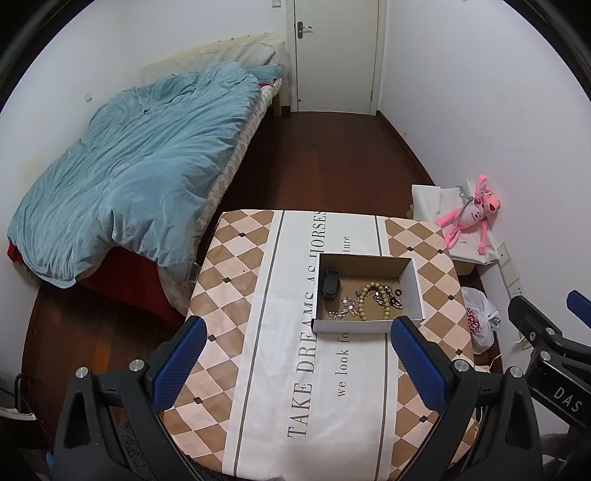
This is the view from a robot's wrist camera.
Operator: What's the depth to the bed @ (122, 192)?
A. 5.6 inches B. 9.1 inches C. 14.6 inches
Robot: C.
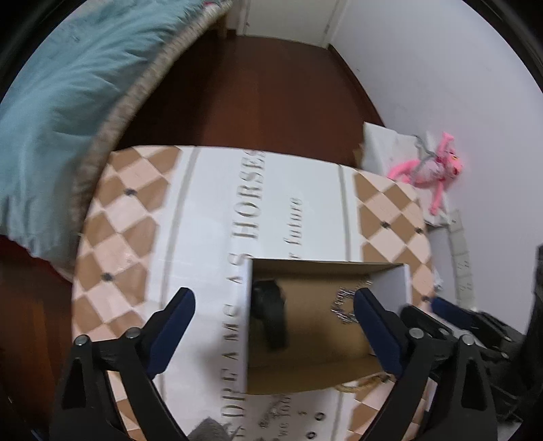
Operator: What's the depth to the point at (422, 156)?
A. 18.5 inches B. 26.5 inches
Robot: B.
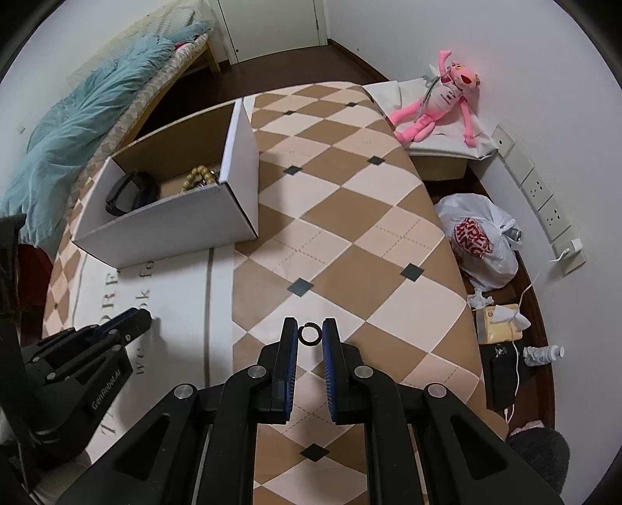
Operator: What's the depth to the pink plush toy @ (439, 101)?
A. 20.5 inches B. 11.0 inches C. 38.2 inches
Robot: A.
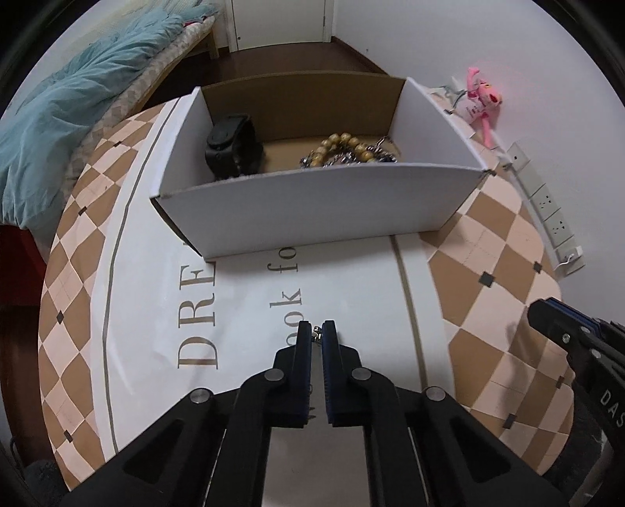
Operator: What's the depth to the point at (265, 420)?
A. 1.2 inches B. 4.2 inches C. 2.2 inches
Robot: C.
